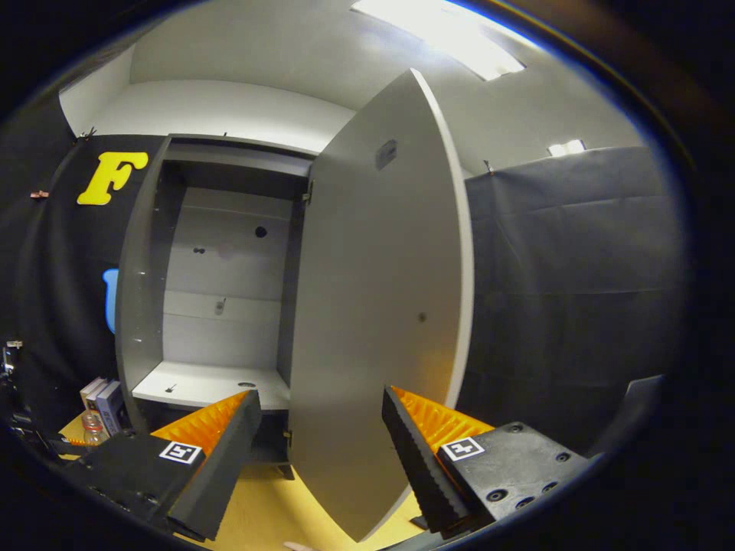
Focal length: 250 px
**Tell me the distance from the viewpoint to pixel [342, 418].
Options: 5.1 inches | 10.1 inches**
10.1 inches

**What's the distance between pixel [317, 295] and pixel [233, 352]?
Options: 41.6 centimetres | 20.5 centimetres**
41.6 centimetres

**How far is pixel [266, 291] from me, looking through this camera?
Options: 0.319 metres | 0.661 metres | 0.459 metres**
0.661 metres

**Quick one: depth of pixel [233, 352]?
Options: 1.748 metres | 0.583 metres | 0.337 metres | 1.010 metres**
0.583 metres

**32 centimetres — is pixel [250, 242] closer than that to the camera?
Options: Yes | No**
No

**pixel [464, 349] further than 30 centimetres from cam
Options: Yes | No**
No

